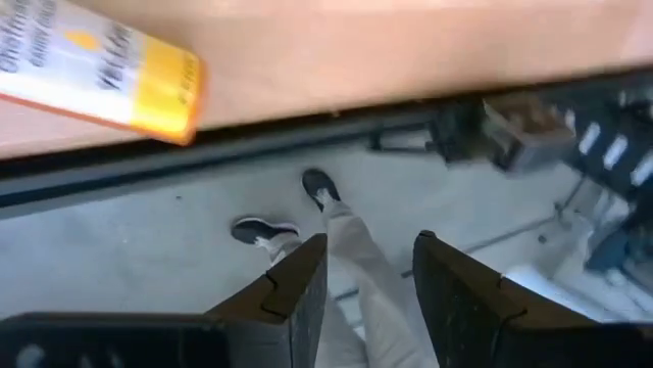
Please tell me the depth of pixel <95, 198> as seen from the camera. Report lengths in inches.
It's roughly 6.3 inches from the lens.
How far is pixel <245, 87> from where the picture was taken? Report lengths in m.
Depth: 0.156 metres.
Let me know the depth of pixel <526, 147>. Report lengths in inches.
Approximately 7.5 inches.
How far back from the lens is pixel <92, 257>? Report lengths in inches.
The depth is 44.8 inches.
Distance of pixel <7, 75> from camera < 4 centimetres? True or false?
false
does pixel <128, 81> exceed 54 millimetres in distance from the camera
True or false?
true
